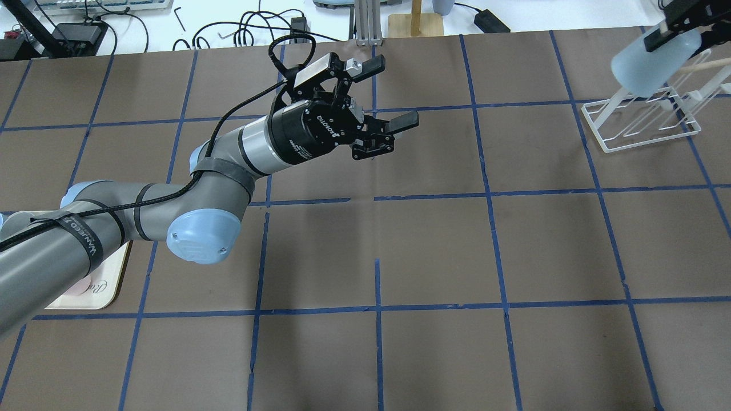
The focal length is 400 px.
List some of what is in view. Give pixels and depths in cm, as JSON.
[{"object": "black power adapter", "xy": [69, 39], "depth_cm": 121.3}, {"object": "wooden mug tree stand", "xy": [417, 23], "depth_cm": 114.8}, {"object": "silver aluminium frame post", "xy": [368, 12], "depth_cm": 97.0}]
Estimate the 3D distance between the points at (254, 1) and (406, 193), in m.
0.88
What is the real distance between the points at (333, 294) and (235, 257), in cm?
22.6
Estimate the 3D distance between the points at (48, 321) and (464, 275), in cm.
84.7
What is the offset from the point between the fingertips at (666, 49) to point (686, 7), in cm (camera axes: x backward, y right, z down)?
8.5, -4.0, -1.5
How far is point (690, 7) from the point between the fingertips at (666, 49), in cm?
9.8
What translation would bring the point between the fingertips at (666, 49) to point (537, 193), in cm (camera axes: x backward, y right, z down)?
-32.2, -3.9, 18.7
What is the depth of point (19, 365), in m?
0.78
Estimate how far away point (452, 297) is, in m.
0.79
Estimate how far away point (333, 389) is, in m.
0.73
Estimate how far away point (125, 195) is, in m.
0.49
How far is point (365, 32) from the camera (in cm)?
102.6
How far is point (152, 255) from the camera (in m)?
0.86
